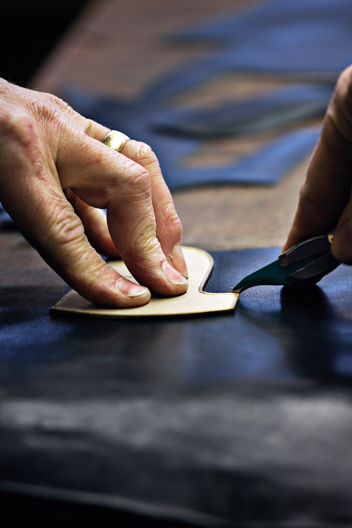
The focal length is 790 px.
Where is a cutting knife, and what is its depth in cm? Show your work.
Pixel: (295, 266)
Endpoints: (232, 290), (331, 251)
Size in the image = sqrt((331 - 232)^2 + (290 - 251)^2) = 106 px
Real size ≈ 6.5 cm
Distance from the camera = focal length * real size / size in the image = 790 * 6.5 / 106 = 48.4 cm
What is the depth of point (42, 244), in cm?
48.6
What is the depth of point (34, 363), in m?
0.45
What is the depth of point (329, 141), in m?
0.45
